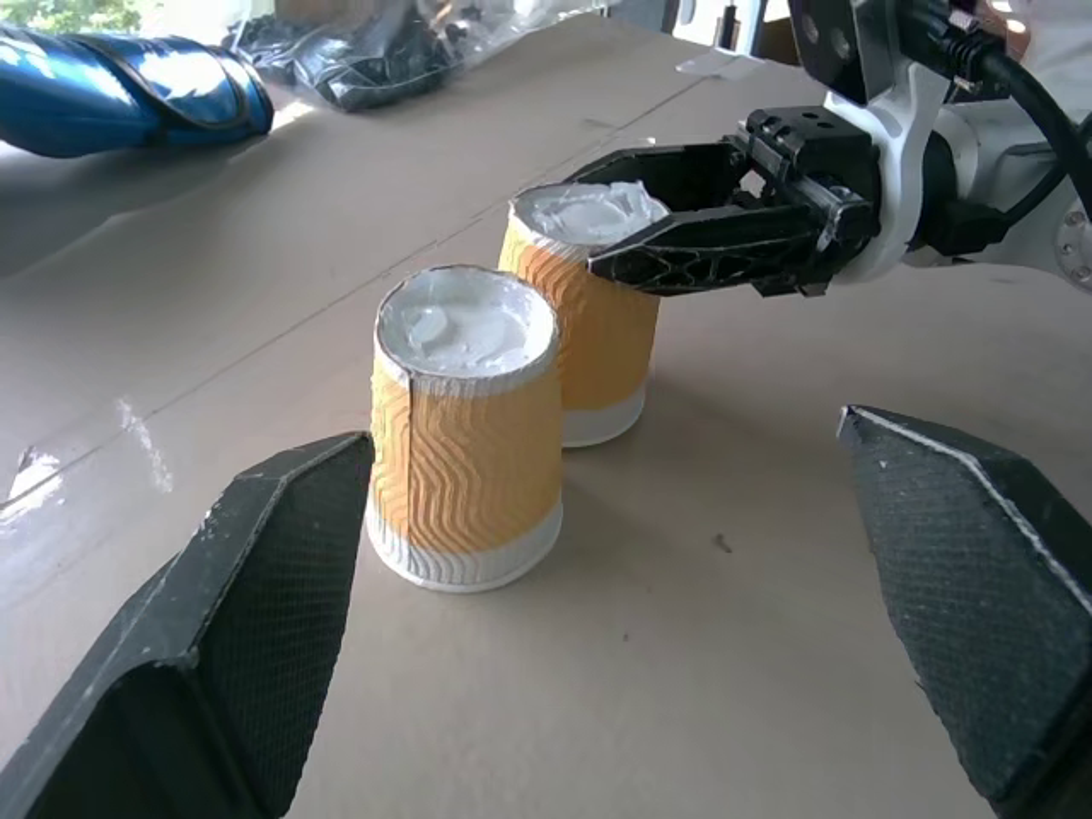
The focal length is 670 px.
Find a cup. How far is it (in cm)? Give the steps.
Location: (464, 495)
Opposite edges: (464, 267), (464, 591)
Span in pixels = 591 - 267 = 324 px
Actual span ~ 10.3 cm
Depth = focal length * actual span / span in pixels = 670 * 10.3 / 324 = 21.3 cm
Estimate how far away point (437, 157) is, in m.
0.450
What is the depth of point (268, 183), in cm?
40.6
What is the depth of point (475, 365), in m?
0.179
